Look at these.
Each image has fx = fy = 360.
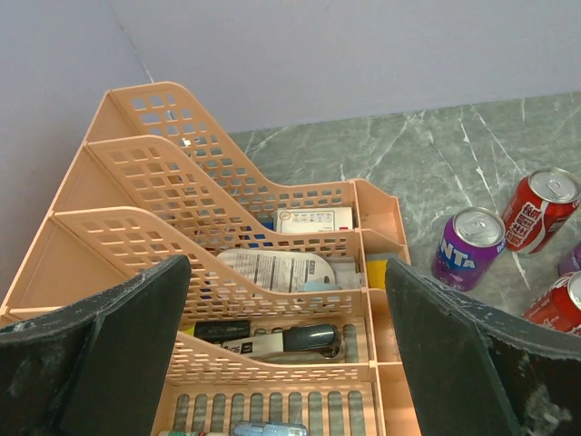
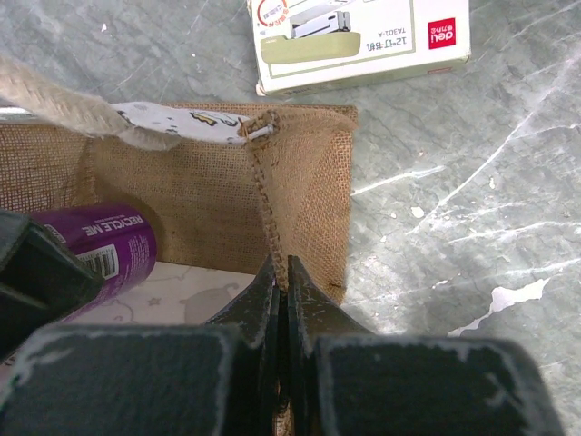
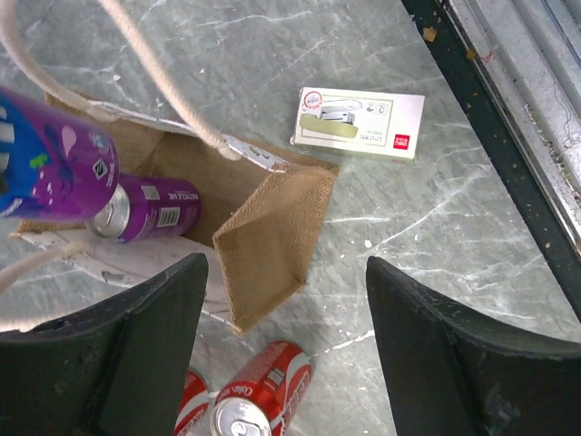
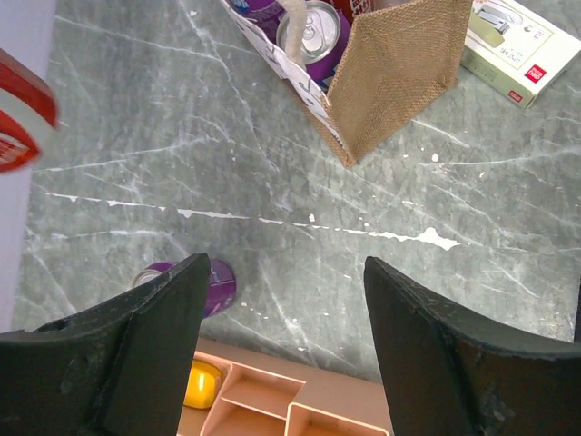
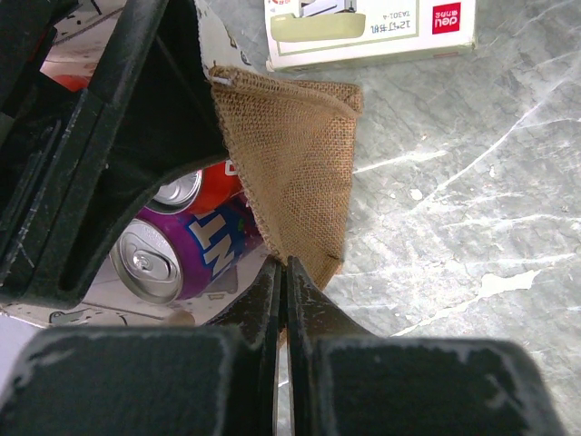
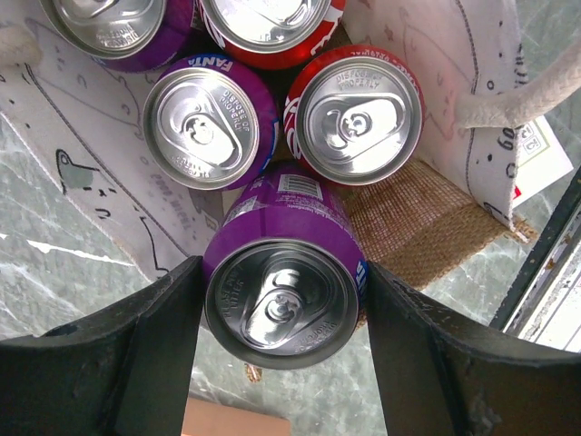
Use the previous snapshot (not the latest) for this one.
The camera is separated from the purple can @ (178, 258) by 7.4 inches.
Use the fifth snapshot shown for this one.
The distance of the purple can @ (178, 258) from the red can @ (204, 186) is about 1.8 inches.
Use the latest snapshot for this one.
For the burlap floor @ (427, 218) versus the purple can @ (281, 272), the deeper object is the burlap floor.
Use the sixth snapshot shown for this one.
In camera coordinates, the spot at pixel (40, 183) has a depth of 11.8 inches.
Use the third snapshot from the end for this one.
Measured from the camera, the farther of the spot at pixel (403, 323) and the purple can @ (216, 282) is the purple can @ (216, 282).
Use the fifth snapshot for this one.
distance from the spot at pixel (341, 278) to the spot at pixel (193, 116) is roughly 7.5 inches
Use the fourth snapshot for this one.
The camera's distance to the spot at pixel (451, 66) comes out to 12.5 inches.
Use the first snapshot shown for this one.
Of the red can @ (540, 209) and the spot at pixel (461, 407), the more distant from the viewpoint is the red can @ (540, 209).
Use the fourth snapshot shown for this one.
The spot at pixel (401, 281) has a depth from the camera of 4.6 inches.
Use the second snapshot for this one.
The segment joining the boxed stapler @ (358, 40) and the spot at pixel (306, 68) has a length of 1.2 inches.
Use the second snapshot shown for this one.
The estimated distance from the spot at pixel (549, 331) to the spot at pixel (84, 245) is 11.4 inches.
